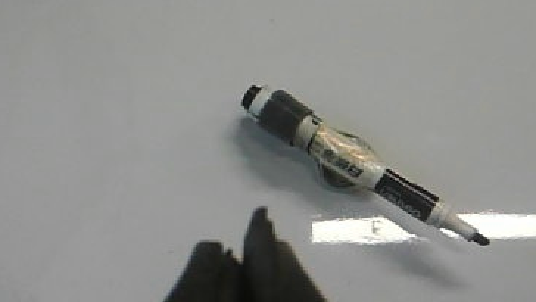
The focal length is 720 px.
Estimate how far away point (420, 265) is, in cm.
36.8
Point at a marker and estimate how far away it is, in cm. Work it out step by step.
Pixel: (343, 156)
Endpoints: (245, 95), (478, 243)
Apparent size = √((478 - 245)² + (243 - 95)²) = 276 px
Physical size ≈ 13.6 cm
Distance = focal length · physical size / apparent size = 720 · 13.6 / 276 = 35.5 cm
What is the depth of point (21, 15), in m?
0.41
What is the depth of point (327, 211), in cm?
37.6
